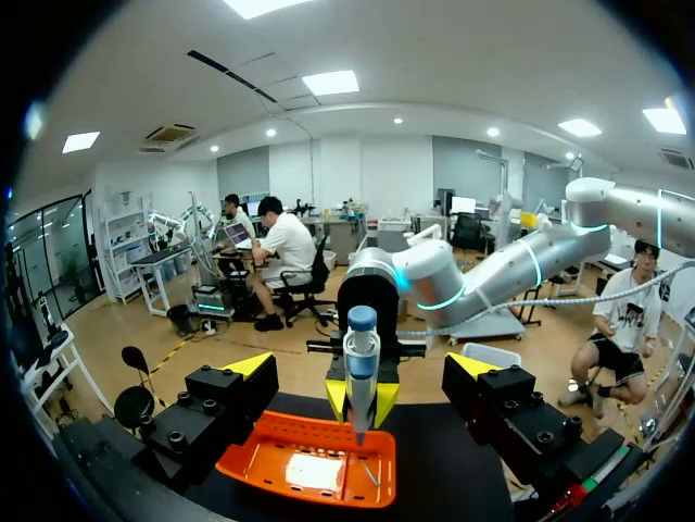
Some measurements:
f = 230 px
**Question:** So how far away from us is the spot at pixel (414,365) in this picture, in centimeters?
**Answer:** approximately 160.5 centimeters

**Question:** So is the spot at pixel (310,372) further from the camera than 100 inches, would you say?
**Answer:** no

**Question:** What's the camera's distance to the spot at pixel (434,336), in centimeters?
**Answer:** approximately 194.2 centimeters

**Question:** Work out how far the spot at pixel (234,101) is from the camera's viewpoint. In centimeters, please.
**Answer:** approximately 206.7 centimeters

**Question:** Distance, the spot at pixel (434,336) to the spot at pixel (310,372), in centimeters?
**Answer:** approximately 112.3 centimeters

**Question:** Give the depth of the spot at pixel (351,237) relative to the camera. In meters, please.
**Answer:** approximately 3.660 meters

